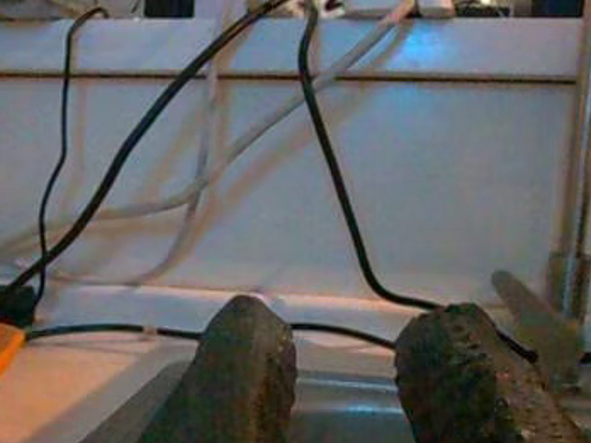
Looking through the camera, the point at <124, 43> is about 495 mm away.
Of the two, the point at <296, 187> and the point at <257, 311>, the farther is the point at <296, 187>.
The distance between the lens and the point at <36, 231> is 529 mm.
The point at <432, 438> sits 83 mm from the camera.
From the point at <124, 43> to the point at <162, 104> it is 81 mm.
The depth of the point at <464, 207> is 471 mm.
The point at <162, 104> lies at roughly 443 mm from the camera.
